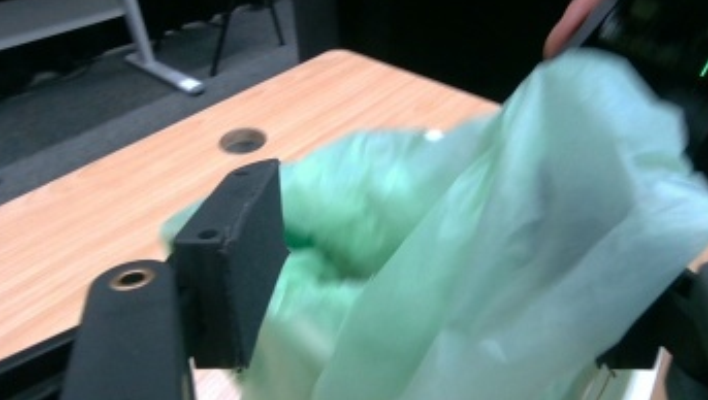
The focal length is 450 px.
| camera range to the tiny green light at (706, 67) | 12 cm |
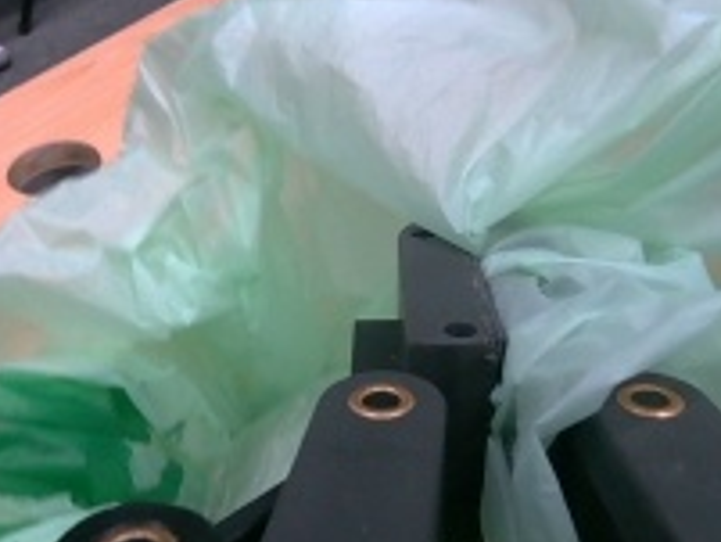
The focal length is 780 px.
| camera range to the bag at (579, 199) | 11 cm |
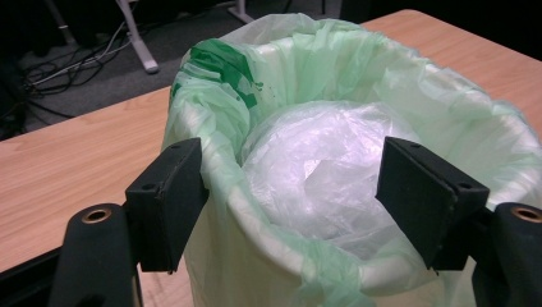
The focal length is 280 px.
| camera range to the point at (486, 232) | 7 cm |
